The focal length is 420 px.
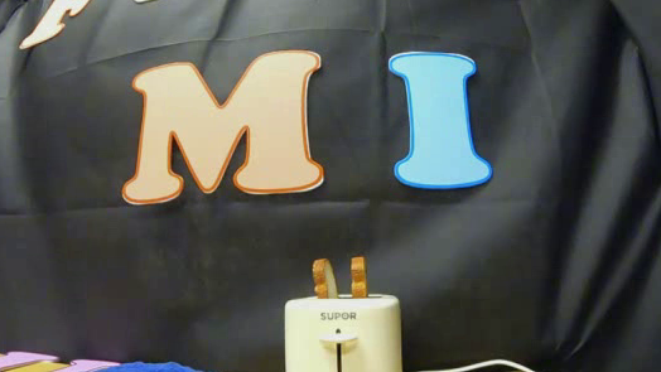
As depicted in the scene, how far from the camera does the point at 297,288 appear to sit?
696 mm

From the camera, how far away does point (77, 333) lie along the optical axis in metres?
0.720

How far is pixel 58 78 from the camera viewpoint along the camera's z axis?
33.95 inches

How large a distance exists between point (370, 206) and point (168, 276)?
16.23 inches

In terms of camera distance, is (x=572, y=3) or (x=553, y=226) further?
(x=572, y=3)

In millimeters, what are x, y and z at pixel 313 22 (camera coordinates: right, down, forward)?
(-42, -399, 800)

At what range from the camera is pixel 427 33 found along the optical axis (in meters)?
0.768

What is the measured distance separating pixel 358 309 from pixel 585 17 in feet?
2.834

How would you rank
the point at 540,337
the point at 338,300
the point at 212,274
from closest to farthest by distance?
the point at 338,300
the point at 540,337
the point at 212,274

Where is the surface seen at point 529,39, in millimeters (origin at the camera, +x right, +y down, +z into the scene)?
(402, -381, 749)

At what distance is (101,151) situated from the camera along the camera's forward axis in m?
0.787

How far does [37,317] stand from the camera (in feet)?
2.404

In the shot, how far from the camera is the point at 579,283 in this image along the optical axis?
58.6cm

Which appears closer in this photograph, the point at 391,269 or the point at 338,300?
the point at 338,300

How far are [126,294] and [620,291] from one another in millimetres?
949

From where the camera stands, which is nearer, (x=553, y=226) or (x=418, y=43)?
(x=553, y=226)

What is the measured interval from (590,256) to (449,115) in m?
0.381

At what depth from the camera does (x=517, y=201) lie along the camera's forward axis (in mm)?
646

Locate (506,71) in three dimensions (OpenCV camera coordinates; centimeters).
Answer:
(33.5, -27.7, 72.9)

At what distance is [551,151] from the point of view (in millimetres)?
654

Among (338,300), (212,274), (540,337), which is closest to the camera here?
(338,300)

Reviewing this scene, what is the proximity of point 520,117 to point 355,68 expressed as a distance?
324 millimetres

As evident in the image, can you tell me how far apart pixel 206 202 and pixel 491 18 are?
72.6 cm
